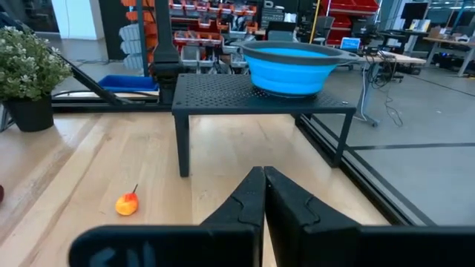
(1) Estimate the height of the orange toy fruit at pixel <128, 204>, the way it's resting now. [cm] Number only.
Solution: 2.2
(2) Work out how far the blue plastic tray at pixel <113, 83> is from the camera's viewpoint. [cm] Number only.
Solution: 239.2
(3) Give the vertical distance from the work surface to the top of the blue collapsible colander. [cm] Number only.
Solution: 21.8
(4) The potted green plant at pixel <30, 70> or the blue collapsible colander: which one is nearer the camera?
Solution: blue collapsible colander
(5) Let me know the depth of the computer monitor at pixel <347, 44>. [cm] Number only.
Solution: 255.2
